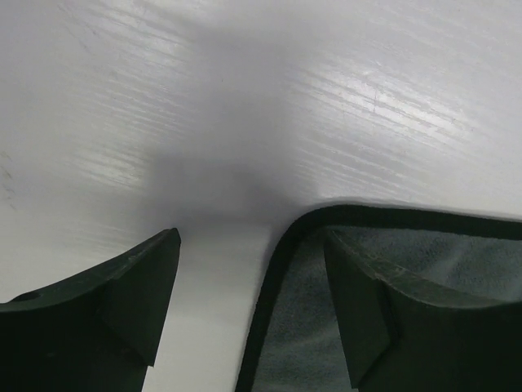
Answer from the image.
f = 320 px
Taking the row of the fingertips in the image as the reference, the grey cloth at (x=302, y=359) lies below it.
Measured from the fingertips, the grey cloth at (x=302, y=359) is 10 centimetres away.
